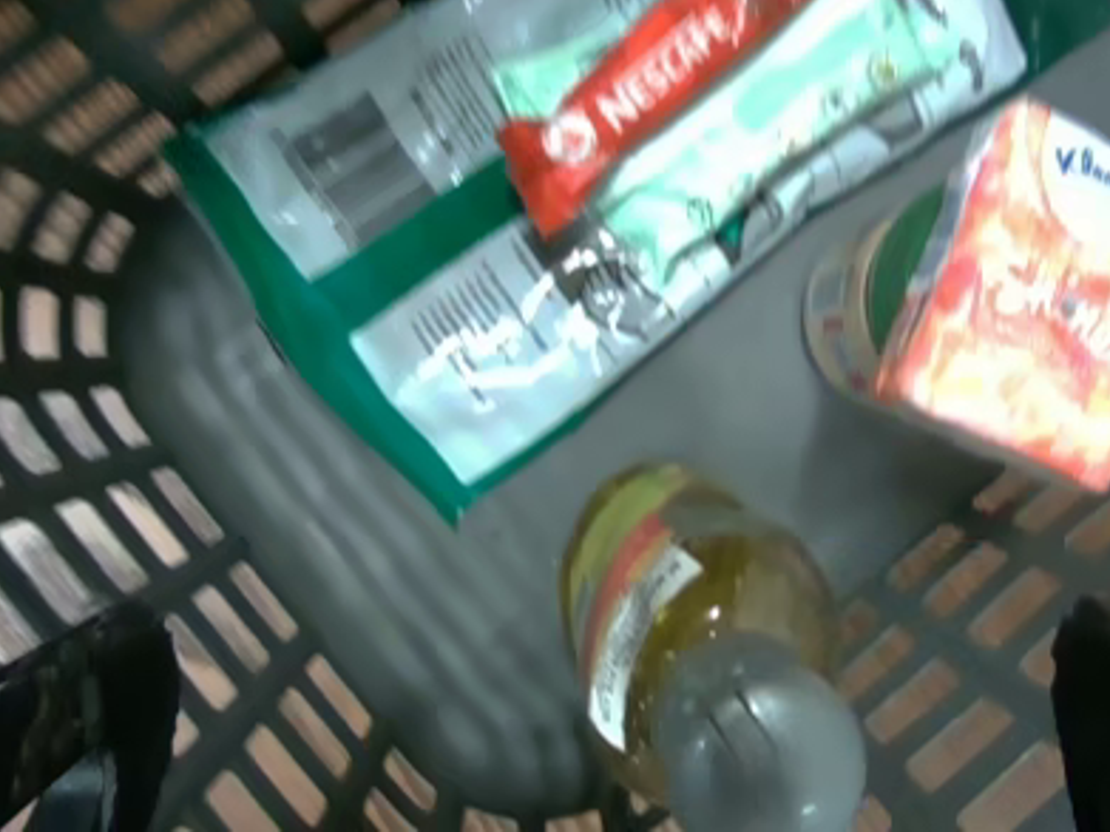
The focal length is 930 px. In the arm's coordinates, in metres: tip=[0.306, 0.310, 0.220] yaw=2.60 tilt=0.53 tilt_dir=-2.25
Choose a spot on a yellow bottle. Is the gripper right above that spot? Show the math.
Yellow bottle: at (696, 603)
Where the gripper would land: (564, 473)
Gap right in the image ≈ 0.021 m
Gap up in the image ≈ -0.011 m
Image right, in the arm's axes = (cos(yaw), sin(yaw)) = (cos(2.60), sin(2.60)) = (-0.857, 0.516)
Image up, in the arm's axes = (-sin(yaw), cos(yaw)) = (-0.516, -0.857)
Move = gap right × image right + gap up × image up = 0.021 × (-0.857, 0.516) + (-0.011) × (-0.516, -0.857) = (-0.012, 0.020) m
Goal = tip + move = (0.306, 0.310) + (-0.012, 0.020) = (0.294, 0.330) m
Length of the move = √((-0.012)² + 0.020²) = 0.023 m
Lined up (within 0.02 m)? 0.023 ≥ 0.02, so no
